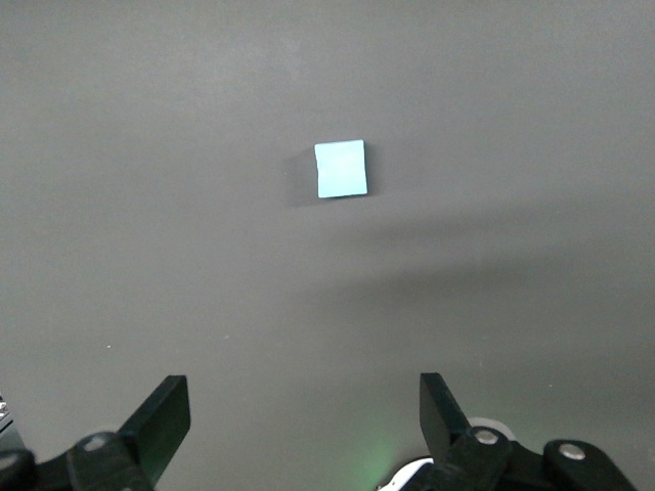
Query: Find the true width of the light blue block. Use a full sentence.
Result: A grasp on the light blue block requires a jaw opening of about 54 mm.
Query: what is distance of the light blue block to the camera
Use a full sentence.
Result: The camera is separated from the light blue block by 461 mm.
